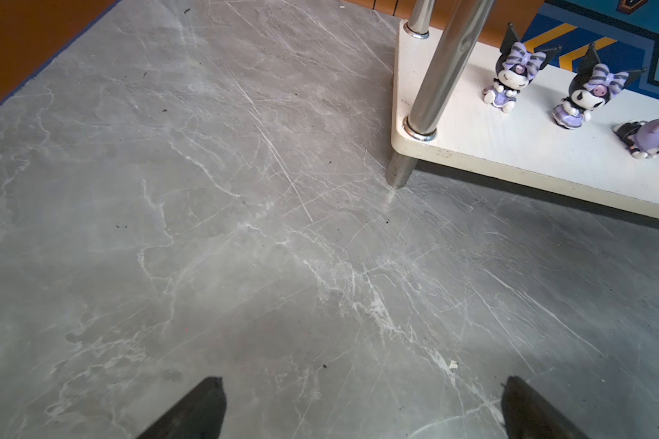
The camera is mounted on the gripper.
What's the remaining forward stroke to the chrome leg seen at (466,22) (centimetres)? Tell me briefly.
Roughly 15 centimetres ahead of the tips.
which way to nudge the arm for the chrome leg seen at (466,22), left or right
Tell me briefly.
Hmm, right.
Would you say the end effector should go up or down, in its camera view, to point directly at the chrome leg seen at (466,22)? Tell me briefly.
Up, in its own frame.
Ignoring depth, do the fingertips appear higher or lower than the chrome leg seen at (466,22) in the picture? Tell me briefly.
The fingertips are lower in the picture.
